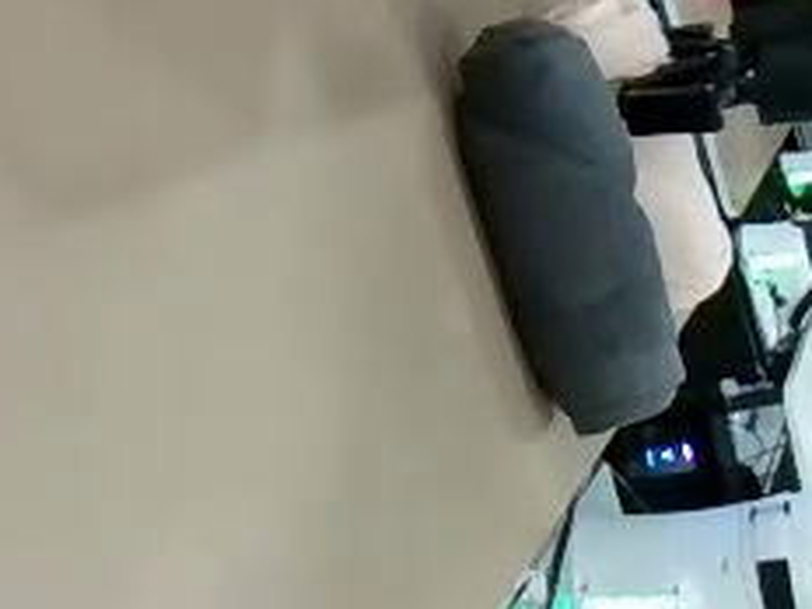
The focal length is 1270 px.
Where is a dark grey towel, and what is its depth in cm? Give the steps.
Location: (547, 159)
Endpoints: (509, 26), (625, 423)
Size in pixels = √((625 − 509)² + (423 − 26)²) = 414 px
Physical size ≈ 20.9 cm
Depth = focal length × physical size / size in pixels = 1270 × 20.9 / 414 = 64.1 cm
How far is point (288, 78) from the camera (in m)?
0.488
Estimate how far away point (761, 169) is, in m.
2.354
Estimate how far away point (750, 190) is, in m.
2.199
